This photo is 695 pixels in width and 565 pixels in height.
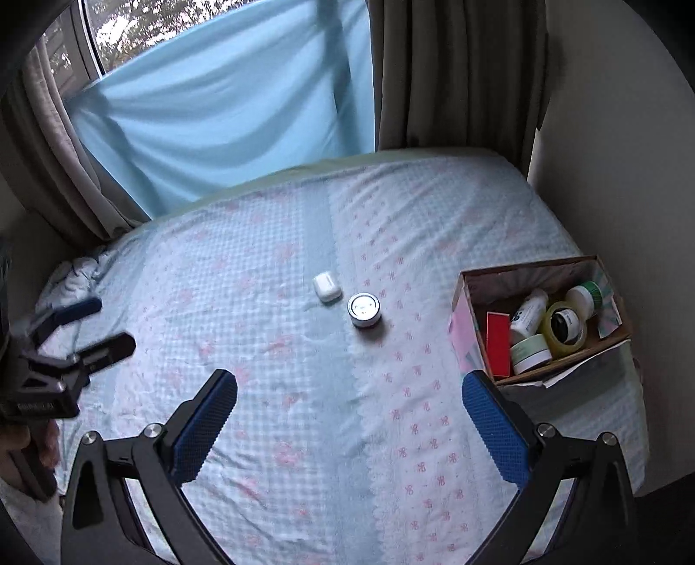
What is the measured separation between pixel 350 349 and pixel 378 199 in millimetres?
374

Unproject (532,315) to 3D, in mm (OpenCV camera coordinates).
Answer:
(303, 29, 360)

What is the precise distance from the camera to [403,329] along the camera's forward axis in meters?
0.443

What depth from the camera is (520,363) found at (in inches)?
12.83

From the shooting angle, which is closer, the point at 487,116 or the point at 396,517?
the point at 396,517

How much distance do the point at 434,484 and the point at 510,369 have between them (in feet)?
0.682

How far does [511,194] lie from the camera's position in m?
0.567

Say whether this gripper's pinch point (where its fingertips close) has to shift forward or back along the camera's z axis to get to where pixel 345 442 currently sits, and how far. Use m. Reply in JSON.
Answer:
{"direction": "forward", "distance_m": 0.231}

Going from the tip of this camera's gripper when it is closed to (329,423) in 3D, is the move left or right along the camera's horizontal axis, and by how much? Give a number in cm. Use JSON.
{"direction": "left", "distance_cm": 2.8}

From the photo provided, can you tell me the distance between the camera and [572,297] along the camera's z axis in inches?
14.10

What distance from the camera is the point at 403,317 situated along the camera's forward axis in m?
0.454

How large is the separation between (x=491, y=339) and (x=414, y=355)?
0.127 metres

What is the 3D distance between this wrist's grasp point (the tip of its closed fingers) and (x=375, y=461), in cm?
29.5

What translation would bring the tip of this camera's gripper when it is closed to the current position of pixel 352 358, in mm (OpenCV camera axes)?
(8, 64, 302)

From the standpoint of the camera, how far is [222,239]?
0.632 meters

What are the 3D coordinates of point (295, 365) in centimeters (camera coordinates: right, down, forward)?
(-8.8, 11.5, 43.8)

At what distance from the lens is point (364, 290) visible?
19.40 inches

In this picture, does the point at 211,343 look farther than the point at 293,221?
No

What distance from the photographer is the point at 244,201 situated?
692mm

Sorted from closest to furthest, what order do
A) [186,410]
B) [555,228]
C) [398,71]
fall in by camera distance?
[186,410] → [555,228] → [398,71]

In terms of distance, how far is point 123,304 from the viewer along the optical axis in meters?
0.584

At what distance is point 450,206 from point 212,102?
2.894ft

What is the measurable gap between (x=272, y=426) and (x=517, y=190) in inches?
31.09

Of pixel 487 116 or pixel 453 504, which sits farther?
pixel 487 116

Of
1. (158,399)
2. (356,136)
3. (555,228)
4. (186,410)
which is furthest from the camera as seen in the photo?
(356,136)

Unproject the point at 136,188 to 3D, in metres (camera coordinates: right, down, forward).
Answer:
(-0.968, -0.499, 0.861)

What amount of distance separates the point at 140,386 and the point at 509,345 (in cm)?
73.4
